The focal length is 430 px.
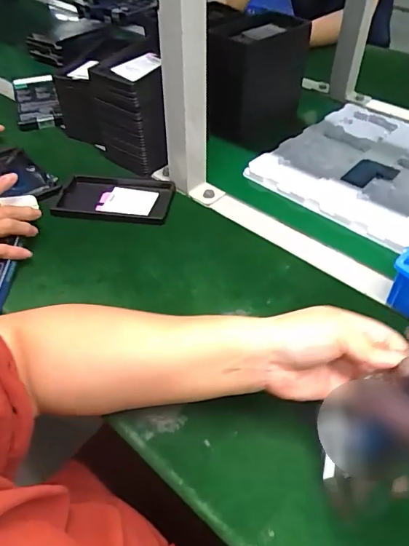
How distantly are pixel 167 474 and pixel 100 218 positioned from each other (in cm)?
36.0

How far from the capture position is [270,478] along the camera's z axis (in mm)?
348

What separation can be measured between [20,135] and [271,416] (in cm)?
66.8

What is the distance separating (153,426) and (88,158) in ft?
1.657

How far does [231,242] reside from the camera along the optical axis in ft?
1.839

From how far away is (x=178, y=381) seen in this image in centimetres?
33.6

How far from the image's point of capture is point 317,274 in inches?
20.51

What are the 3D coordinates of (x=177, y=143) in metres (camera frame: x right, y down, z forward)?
(-0.044, -0.208, 0.693)

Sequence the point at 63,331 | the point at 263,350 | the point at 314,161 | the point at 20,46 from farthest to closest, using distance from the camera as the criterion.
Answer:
the point at 20,46
the point at 314,161
the point at 63,331
the point at 263,350

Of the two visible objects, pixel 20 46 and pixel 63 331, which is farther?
pixel 20 46

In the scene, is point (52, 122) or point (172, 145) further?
point (52, 122)

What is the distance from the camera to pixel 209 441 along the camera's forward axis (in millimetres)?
373

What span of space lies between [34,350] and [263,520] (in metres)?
0.223

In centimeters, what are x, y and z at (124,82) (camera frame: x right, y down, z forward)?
(-11.1, -26.3, 59.5)

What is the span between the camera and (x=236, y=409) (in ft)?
1.306

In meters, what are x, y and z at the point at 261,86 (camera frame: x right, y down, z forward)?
(0.101, -0.330, 0.764)

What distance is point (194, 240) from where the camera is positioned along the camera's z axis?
56.4 centimetres

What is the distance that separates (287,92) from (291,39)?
0.085 m

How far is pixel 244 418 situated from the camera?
38.9 centimetres

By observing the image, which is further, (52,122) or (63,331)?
(52,122)

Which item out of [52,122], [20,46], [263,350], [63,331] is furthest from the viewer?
[20,46]

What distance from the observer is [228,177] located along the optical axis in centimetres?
69.8
